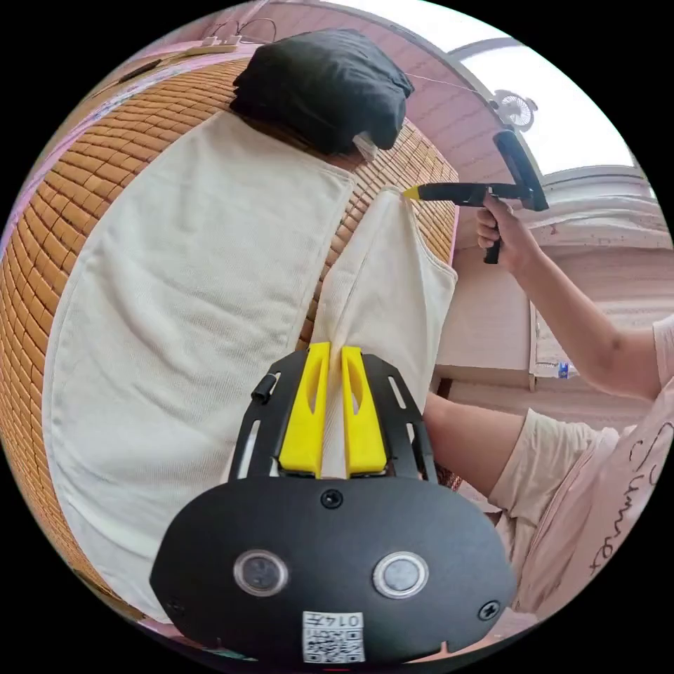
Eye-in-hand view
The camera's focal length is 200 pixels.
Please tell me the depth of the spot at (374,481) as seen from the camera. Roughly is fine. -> 5 cm
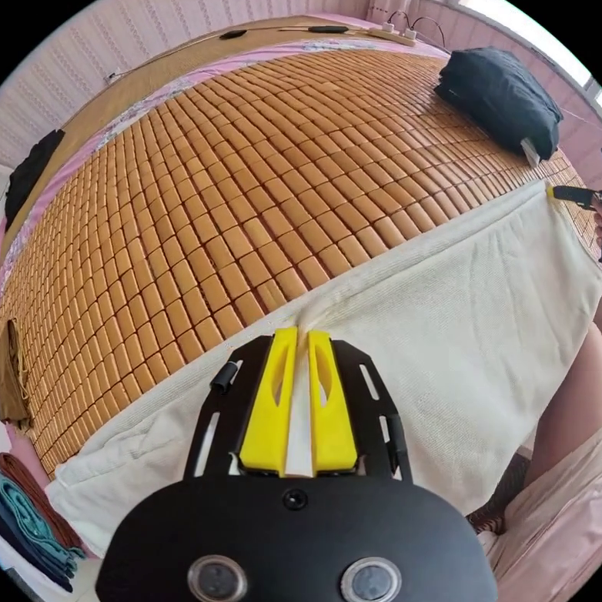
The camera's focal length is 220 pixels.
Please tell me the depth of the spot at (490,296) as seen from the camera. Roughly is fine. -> 18 cm
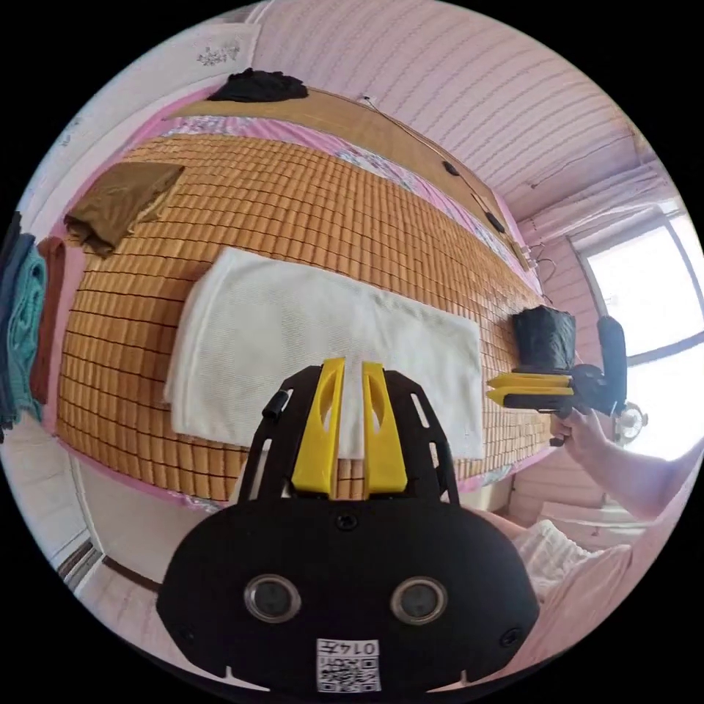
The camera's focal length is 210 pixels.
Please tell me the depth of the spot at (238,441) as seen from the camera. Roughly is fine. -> 23 cm
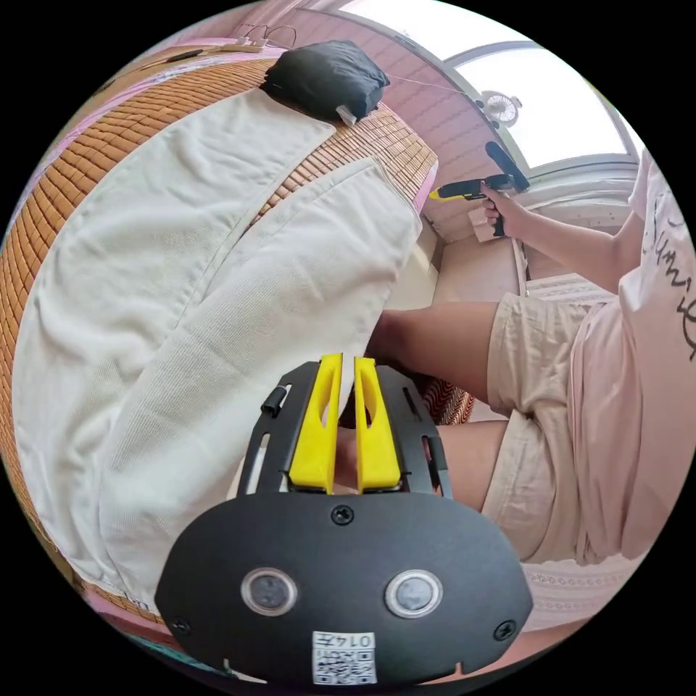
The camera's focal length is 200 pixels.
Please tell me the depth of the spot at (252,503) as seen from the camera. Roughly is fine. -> 5 cm
